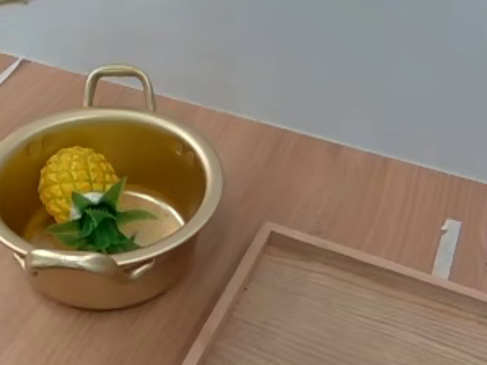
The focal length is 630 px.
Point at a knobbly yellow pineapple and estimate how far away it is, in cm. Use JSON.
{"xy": [75, 168], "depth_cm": 44.8}
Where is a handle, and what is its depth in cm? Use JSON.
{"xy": [116, 70], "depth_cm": 47.9}
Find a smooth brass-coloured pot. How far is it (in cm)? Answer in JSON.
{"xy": [170, 165], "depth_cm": 48.2}
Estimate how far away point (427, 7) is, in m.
0.45
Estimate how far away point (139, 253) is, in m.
0.38
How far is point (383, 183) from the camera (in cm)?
53.0
